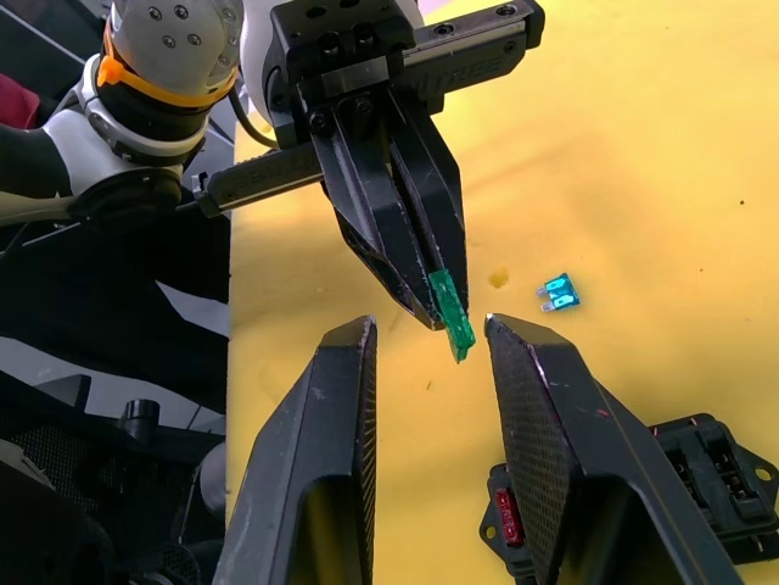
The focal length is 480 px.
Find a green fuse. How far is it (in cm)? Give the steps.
Pixel: (457, 319)
Edges: (439, 269), (467, 354)
Size in the image = sqrt((467 - 439)^2 + (354 - 269)^2) = 89 px
Actual size: about 1.9 cm
Distance = focal length * actual size / size in the image = 480 * 1.9 / 89 = 10.2 cm
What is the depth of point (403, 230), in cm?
11.1
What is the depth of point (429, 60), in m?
0.13
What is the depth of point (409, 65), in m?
0.13
